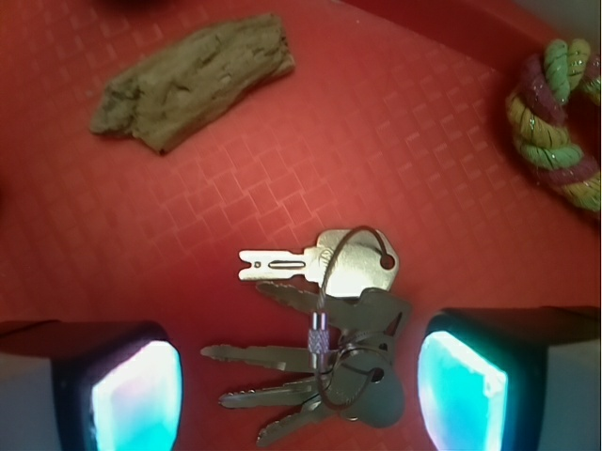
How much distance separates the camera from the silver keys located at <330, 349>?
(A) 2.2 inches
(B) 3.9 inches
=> B
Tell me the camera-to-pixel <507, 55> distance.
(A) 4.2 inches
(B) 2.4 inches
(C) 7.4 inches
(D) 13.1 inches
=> A
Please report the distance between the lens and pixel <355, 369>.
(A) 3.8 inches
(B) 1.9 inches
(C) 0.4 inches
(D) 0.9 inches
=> A
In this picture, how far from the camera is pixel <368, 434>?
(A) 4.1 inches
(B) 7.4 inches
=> A
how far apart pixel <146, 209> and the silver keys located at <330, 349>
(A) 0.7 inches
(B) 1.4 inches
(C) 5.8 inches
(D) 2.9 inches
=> D
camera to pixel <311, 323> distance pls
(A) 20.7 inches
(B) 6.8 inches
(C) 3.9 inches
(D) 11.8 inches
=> C
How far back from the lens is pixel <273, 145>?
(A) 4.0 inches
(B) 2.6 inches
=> A
